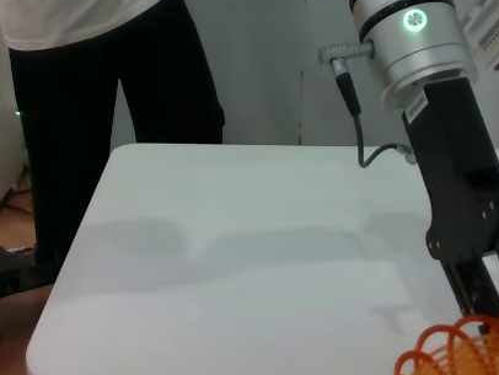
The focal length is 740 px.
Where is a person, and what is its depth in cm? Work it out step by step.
Location: (92, 49)
Edges: (11, 70), (199, 35)
Size in the image = sqrt((199 - 11)^2 + (70 - 35)^2) = 191 px
Physical size: about 32.4 cm
Distance = focal length * physical size / size in the image = 740 * 32.4 / 191 = 125.5 cm
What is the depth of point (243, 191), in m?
0.679
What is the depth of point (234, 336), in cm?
46.4
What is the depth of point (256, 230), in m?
0.604
